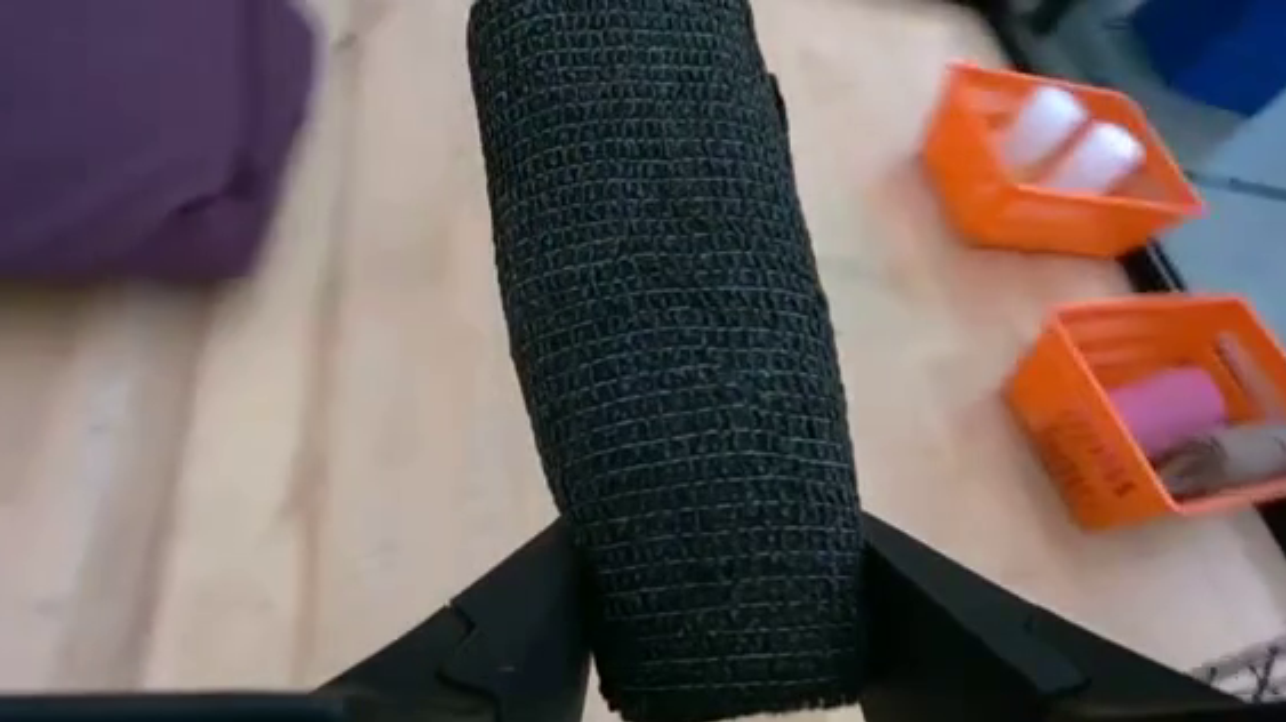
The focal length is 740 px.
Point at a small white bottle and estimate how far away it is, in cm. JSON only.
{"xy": [1104, 158], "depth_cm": 45.6}
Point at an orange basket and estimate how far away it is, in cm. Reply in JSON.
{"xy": [1124, 339], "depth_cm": 40.6}
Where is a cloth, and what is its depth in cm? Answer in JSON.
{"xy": [103, 113], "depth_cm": 25.7}
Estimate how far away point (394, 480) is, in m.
0.281
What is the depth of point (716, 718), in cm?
8.3
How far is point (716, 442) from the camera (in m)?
0.087
